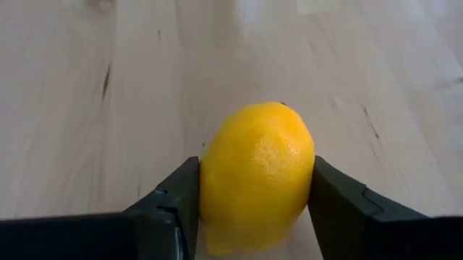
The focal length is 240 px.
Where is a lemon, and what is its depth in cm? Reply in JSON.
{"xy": [257, 162], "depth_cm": 7.9}
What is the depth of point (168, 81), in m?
0.149
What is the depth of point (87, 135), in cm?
13.7
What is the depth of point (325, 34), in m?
0.159
